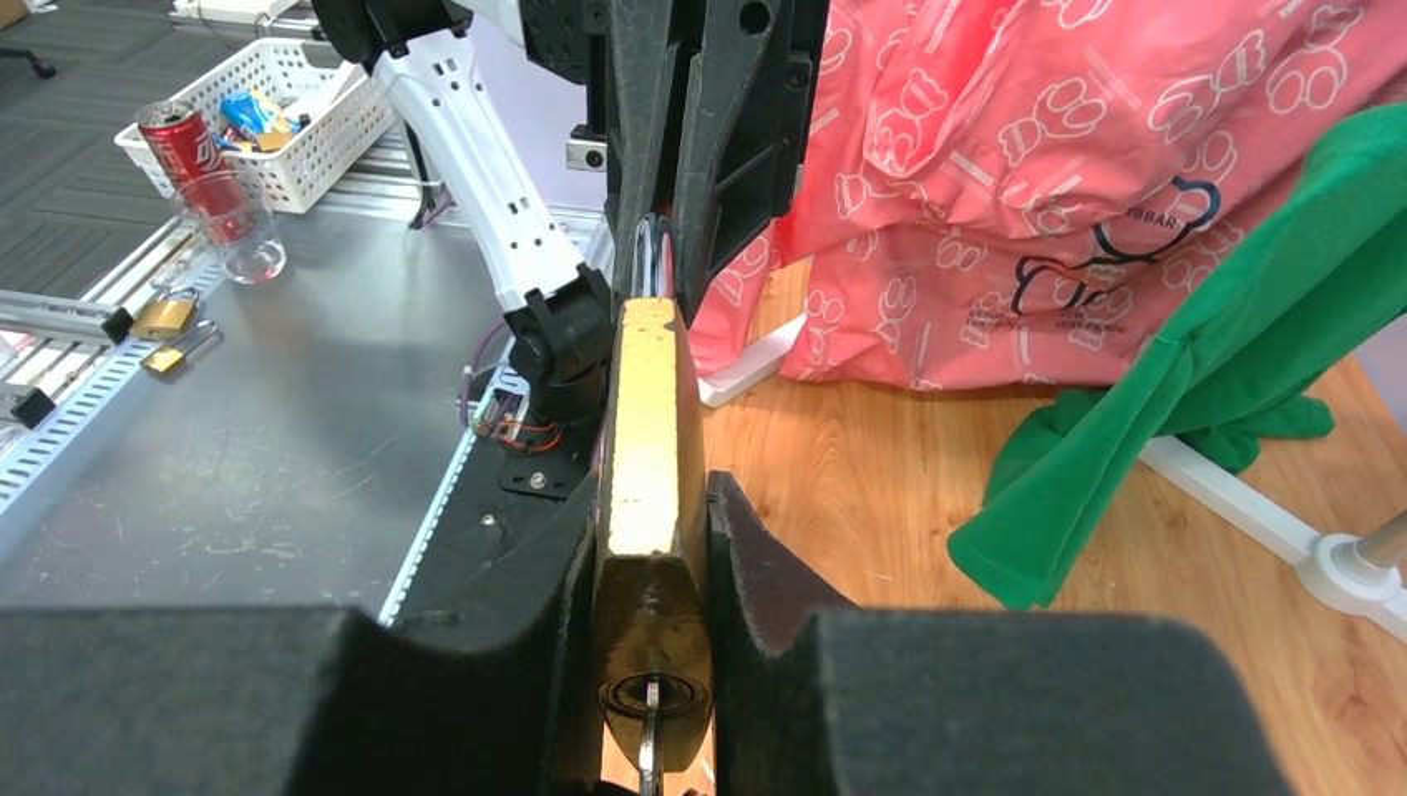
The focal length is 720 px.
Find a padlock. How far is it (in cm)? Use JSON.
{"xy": [168, 314], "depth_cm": 70.8}
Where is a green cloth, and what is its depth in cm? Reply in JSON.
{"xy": [1185, 380], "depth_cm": 32.8}
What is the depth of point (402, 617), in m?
0.517
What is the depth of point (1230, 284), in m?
0.291
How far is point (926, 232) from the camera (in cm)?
56.3
